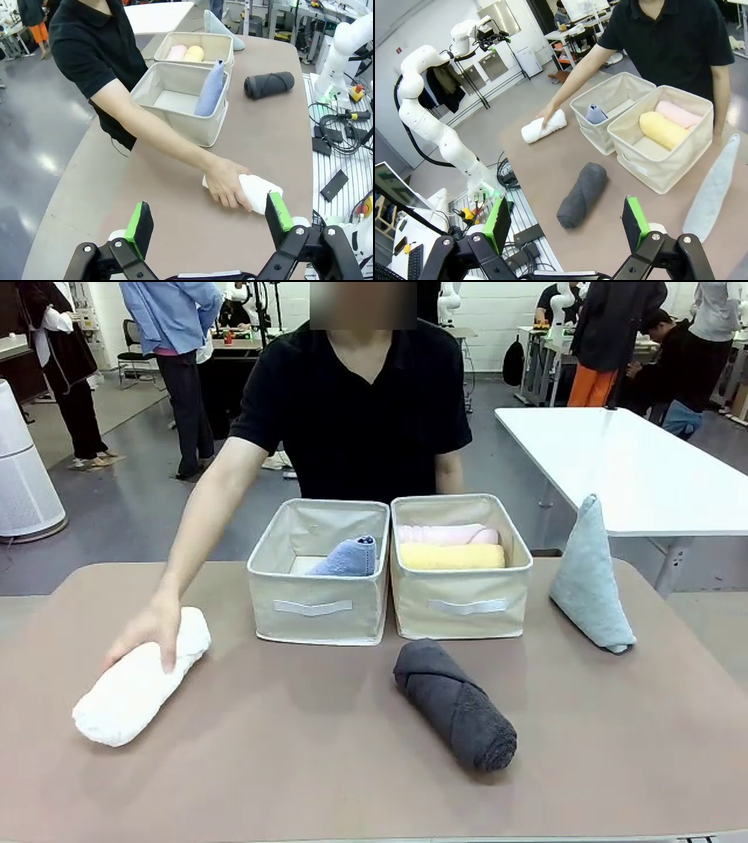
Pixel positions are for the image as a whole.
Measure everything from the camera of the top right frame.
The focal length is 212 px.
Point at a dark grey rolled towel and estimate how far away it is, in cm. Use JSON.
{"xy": [582, 194], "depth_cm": 57.8}
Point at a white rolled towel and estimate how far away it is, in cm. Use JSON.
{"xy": [532, 132], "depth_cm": 93.6}
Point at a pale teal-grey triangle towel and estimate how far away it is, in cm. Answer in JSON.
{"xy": [712, 186], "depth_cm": 37.6}
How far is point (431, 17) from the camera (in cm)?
286.0
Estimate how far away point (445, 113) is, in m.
3.837
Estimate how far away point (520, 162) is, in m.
0.915
